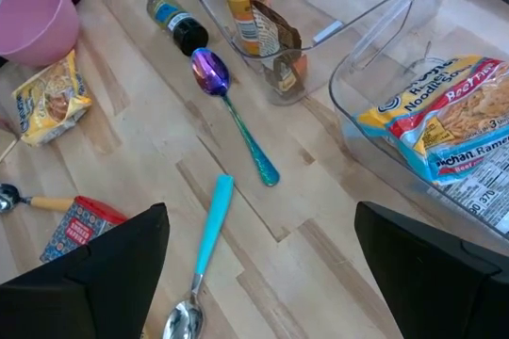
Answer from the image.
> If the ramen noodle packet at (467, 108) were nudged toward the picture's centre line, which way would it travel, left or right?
left
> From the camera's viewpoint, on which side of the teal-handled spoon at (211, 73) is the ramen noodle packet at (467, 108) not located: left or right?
left
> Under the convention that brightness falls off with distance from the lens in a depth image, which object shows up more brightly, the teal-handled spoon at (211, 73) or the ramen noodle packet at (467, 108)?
the ramen noodle packet
